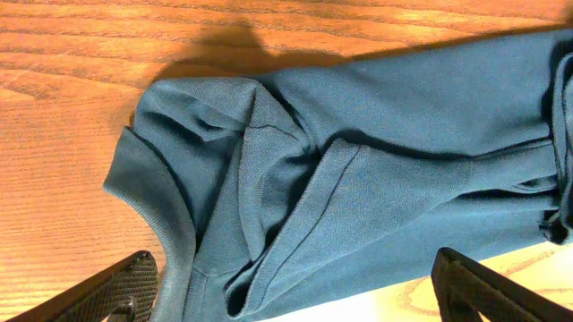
<question>Kindly provide the distance between the spot at 193,225 and the spot at 511,57. (in centimeters)</question>
<answer>29.7</answer>
<question>Work out how far the spot at 161,67 is from the camera's viewpoint. (in centimeters)</question>
<answer>21.4</answer>
<question>what is distance of the spot at 511,57 to the camera
(in centimeters)</question>
<answer>23.8</answer>
<question>Can you tell how far the spot at 276,212 is from the camera? (in centimeters)</question>
<answer>23.4</answer>
